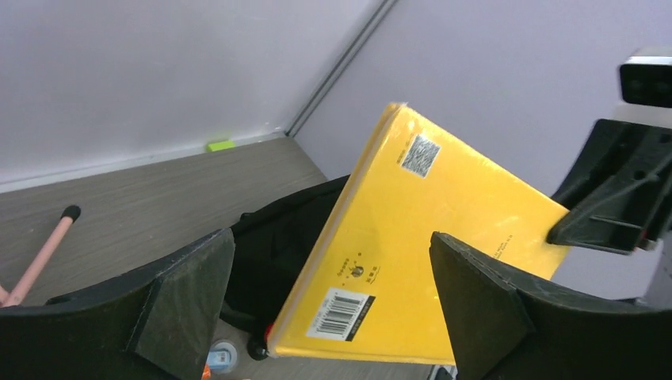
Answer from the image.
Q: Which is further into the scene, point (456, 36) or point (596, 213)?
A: point (456, 36)
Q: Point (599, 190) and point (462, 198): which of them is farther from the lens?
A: point (599, 190)
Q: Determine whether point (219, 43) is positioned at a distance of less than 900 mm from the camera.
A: yes
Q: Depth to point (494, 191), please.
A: 209 mm
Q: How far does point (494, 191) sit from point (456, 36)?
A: 712 mm
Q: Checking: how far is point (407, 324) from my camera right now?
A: 214 mm
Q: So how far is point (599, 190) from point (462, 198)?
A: 142 mm
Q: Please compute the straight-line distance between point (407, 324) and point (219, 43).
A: 559 mm
